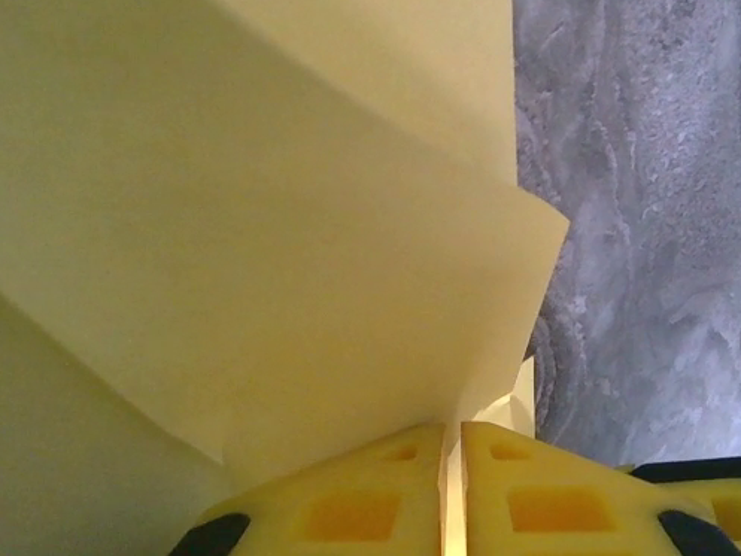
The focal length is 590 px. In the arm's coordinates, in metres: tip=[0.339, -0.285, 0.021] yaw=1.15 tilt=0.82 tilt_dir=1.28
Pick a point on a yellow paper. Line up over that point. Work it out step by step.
Yellow paper: pixel (294, 279)
Going straight down, the gripper lands at: (427, 439)
Error right in the image ≈ -0.023 m
Error up in the image ≈ 0.037 m
Image right, in the arm's axes = (cos(yaw), sin(yaw)) = (cos(1.15), sin(1.15)) = (0.408, 0.913)
Image up, in the arm's axes = (-sin(yaw), cos(yaw)) = (-0.913, 0.408)
Move = error right · image right + error up · image up = -0.023 · (0.408, 0.913) + 0.037 · (-0.913, 0.408) = (-0.043, -0.006) m
Goal = tip + move = (0.339, -0.285) + (-0.043, -0.006) = (0.296, -0.291) m
Length of the move = √((-0.043)² + (-0.006)²) = 0.043 m
Lined up before the move (within 0.02 m)? 0.043 ≥ 0.02, so no
